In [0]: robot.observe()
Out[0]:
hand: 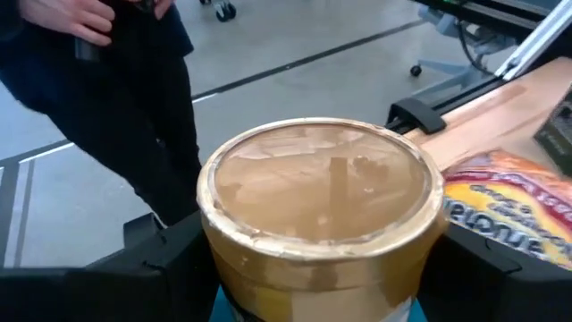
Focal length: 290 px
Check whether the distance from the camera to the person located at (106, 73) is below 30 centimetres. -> no
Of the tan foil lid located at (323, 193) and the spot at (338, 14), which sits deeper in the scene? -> the spot at (338, 14)
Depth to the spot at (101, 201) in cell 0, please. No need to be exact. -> 133 centimetres
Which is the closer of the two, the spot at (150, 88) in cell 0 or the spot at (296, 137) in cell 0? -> the spot at (296, 137) in cell 0
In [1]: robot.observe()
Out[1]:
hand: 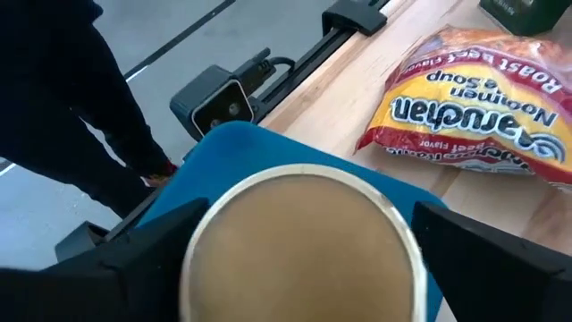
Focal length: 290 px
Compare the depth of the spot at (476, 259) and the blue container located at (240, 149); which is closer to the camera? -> the spot at (476, 259)
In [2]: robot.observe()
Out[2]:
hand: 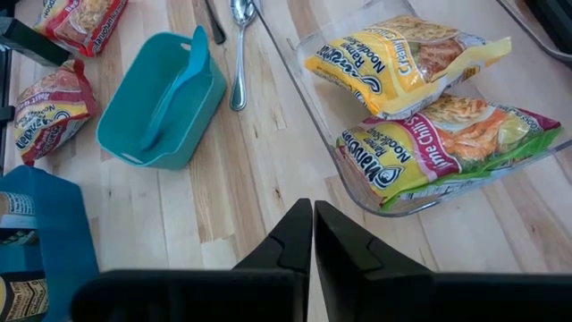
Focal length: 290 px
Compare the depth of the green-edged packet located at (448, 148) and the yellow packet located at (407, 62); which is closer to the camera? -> the green-edged packet
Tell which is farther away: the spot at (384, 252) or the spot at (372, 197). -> the spot at (372, 197)
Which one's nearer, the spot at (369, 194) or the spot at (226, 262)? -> the spot at (369, 194)
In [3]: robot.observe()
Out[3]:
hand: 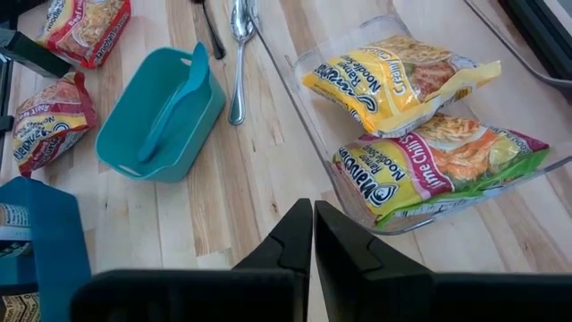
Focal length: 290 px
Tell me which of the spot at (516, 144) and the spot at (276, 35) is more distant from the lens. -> the spot at (276, 35)
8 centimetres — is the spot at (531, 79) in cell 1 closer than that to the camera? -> no
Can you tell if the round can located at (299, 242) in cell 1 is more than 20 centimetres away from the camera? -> no
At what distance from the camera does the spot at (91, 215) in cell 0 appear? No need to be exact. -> 129 centimetres
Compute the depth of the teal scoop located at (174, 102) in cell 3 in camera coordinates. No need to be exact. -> 34 centimetres
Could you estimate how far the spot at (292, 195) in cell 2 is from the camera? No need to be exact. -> 31 centimetres
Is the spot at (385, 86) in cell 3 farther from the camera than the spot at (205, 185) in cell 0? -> yes
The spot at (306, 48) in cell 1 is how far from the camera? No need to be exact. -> 147 centimetres
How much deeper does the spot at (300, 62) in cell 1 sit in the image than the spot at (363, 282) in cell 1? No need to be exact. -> 20 centimetres
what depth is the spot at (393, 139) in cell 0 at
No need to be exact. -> 9 centimetres
